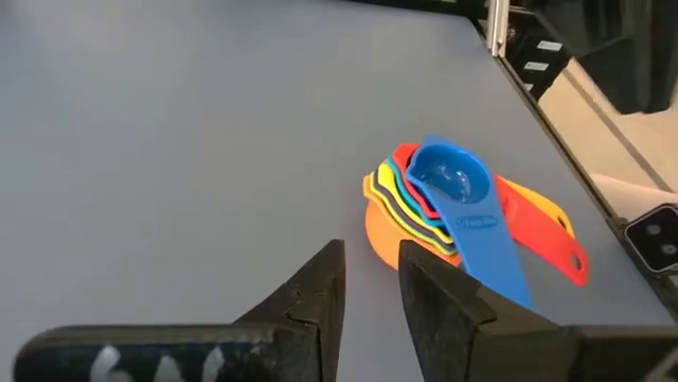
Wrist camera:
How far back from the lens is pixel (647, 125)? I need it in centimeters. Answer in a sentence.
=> Pixel (647, 125) has a depth from the camera of 212.7cm.
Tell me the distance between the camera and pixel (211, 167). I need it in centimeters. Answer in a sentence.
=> The image puts pixel (211, 167) at a depth of 27.4cm.
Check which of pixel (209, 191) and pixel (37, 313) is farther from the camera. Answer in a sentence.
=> For pixel (209, 191) versus pixel (37, 313), the deeper object is pixel (209, 191).
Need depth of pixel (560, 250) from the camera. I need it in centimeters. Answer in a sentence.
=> The image puts pixel (560, 250) at a depth of 19.4cm.
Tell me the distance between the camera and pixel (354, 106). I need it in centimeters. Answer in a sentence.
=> Pixel (354, 106) is at a depth of 35.2cm.
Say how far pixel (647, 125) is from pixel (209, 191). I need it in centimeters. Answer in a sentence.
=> In the real scene, pixel (647, 125) and pixel (209, 191) are separated by 278.0cm, point to point.
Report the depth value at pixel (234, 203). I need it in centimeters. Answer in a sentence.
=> The distance between the lens and pixel (234, 203) is 25.7cm.
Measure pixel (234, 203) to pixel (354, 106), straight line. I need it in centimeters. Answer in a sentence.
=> distance from pixel (234, 203) to pixel (354, 106) is roughly 16.4cm
